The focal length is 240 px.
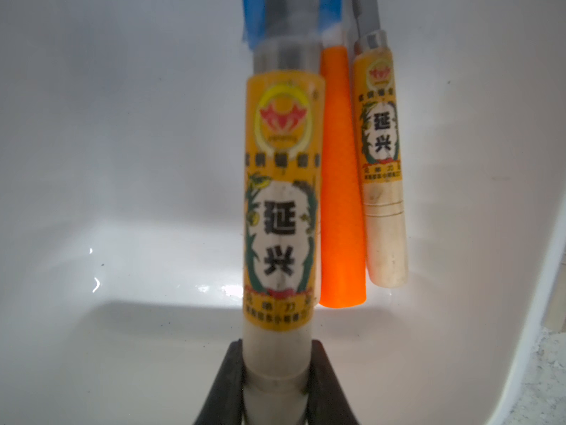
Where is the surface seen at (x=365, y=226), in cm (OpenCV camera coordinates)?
(5.0, 0.8, 14.9)

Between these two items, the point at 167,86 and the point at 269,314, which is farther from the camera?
the point at 167,86

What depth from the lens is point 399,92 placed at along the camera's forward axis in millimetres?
155

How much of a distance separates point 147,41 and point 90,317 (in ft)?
0.546

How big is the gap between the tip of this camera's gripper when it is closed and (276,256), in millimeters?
53

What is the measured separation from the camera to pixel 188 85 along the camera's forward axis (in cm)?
13.5

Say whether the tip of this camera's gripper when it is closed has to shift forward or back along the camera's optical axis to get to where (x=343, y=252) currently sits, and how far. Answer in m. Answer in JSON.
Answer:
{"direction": "forward", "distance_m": 0.053}

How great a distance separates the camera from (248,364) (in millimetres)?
68

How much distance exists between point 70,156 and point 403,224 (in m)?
0.201

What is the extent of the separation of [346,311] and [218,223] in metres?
0.111

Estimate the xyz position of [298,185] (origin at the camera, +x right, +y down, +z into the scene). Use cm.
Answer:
(0.4, -0.6, 5.9)

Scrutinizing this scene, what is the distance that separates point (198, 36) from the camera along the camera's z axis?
132 millimetres

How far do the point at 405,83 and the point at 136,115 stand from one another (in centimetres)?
16.4

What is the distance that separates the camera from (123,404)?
0.133 meters

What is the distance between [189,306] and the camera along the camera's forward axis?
159 mm

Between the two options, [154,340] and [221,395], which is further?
[154,340]

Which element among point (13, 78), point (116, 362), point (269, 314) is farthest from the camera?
point (116, 362)

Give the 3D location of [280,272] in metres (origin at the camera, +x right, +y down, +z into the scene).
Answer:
(-0.001, 0.015, 0.061)

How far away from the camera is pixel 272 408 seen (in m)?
0.064

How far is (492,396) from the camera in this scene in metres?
0.121

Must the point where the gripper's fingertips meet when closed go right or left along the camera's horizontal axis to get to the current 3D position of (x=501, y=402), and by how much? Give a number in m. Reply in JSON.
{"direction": "right", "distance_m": 0.109}

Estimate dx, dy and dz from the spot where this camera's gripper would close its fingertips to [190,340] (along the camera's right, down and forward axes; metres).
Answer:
(-0.059, 0.034, 0.069)

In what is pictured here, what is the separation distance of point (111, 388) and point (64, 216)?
10.3cm

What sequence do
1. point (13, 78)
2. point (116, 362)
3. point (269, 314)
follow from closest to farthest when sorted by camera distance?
point (269, 314) < point (13, 78) < point (116, 362)

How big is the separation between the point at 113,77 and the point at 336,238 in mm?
156

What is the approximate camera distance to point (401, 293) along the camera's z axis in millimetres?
181
